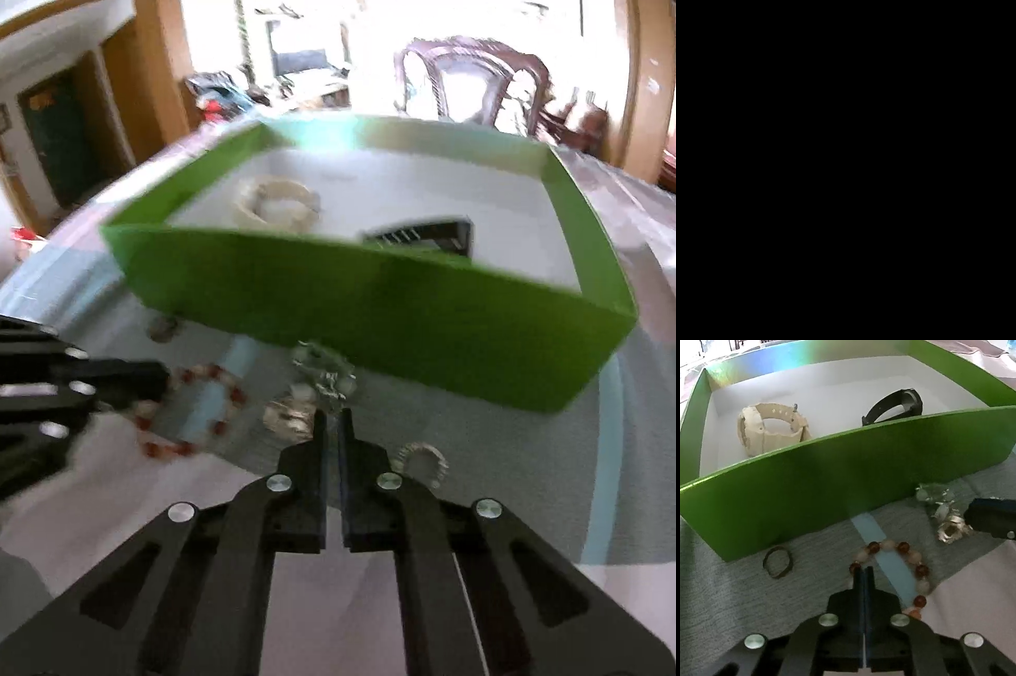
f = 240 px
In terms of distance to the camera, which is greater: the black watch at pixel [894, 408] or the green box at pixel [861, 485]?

black watch

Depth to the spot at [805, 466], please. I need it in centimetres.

10.8

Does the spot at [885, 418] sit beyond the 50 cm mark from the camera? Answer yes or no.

no

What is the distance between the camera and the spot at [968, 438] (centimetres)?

14.5

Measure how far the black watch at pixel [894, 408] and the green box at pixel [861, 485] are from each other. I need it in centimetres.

14.8

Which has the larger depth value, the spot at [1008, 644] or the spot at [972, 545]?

spot at [972, 545]

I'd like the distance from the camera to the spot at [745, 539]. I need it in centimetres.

13.1

